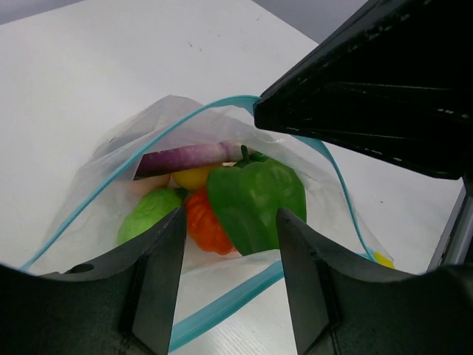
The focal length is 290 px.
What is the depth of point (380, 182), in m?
0.428
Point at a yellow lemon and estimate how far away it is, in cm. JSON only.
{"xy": [193, 179], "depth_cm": 29.1}
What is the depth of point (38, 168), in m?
0.336
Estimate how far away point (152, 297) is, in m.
0.089
